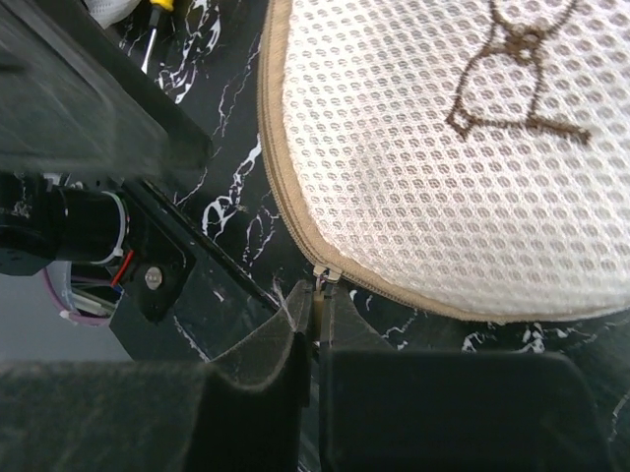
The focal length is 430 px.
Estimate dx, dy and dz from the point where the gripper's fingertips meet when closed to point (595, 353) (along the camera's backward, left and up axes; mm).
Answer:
(-43, -131, -37)

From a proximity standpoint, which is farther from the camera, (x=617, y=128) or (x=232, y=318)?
(x=232, y=318)

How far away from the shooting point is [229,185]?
0.33 metres

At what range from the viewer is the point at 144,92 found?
0.347 feet

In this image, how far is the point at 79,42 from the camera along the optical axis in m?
0.10

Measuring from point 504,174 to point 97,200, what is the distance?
1.113 ft

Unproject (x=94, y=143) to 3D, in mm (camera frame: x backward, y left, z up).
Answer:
(-101, 51, 21)

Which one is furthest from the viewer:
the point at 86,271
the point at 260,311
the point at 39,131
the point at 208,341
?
the point at 86,271

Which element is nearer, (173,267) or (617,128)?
(617,128)

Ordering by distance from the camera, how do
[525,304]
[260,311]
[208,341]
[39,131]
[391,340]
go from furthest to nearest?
[208,341] > [260,311] > [391,340] > [525,304] > [39,131]

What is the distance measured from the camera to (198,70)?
0.37 m

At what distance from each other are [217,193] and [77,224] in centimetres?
11.2

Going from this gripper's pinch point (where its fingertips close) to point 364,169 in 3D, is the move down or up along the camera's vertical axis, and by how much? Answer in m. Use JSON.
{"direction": "up", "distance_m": 0.040}

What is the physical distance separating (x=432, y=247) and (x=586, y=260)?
4.2 cm

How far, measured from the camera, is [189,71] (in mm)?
371

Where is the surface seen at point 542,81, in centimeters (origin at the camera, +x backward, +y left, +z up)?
(-11.4, -6.3, 4.3)

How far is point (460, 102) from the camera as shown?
12.4cm

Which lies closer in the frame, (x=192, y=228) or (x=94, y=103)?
(x=94, y=103)

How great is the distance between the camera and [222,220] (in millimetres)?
334

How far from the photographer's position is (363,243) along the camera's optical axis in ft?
0.45

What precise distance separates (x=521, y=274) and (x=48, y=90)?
12.6 cm

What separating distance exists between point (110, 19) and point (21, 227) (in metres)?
0.21

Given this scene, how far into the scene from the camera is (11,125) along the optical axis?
9.8 centimetres

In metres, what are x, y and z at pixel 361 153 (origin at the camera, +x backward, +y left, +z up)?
(-0.137, -0.015, 0.026)

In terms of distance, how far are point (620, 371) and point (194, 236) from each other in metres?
0.30

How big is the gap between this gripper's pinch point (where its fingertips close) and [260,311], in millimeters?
169

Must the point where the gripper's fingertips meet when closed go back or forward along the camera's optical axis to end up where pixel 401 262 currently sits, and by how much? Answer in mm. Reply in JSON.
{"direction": "back", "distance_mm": 18}
